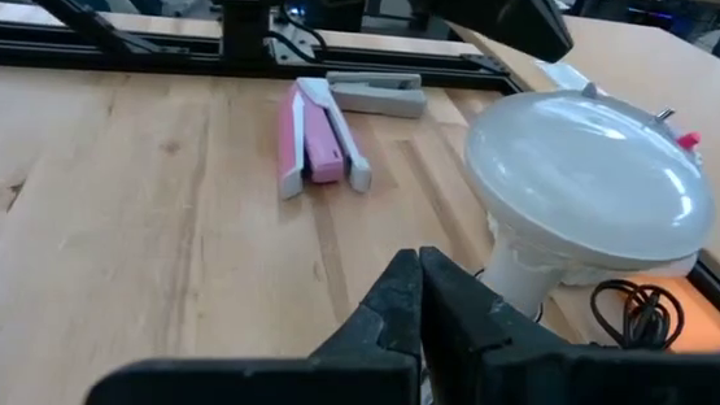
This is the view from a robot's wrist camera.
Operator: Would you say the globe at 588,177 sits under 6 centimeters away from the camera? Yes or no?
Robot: no
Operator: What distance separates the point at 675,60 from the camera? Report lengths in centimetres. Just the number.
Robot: 95.0
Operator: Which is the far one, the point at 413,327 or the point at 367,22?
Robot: point at 367,22
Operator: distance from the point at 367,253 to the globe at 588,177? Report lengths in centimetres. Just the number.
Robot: 20.6
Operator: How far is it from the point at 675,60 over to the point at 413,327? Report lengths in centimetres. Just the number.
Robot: 120.5
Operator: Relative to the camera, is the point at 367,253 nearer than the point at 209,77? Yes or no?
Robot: yes
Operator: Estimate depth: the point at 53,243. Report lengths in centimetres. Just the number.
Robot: 29.8
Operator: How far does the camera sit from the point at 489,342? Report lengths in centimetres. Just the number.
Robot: 6.0
